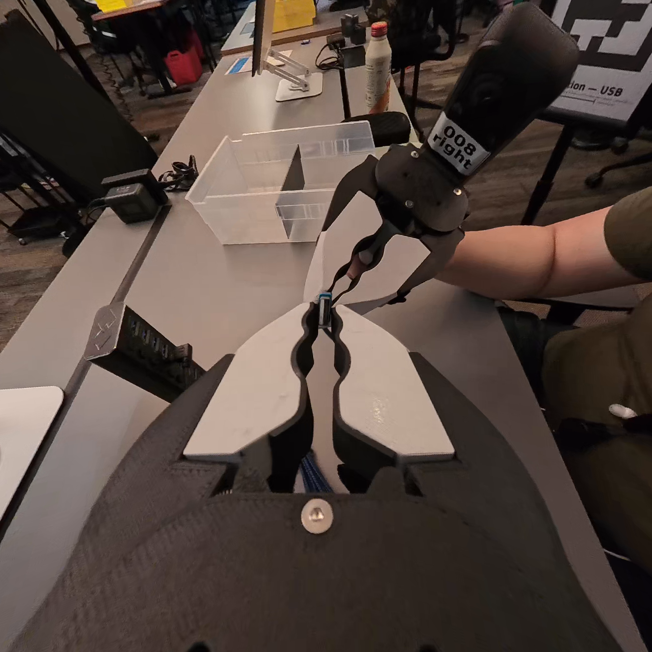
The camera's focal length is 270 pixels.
Work out how far the spot at pixel (414, 324) is from the camera's viewpoint.
A) 367 mm B) 226 mm
A)
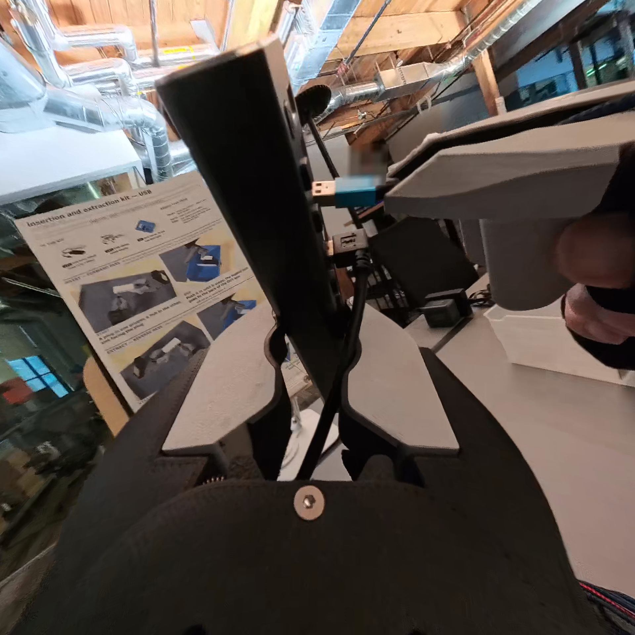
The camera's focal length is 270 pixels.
Work out how far the spot at pixel (93, 345) is from the camera's viewpoint.
A) 170 mm B) 255 mm C) 113 mm D) 384 mm
D)
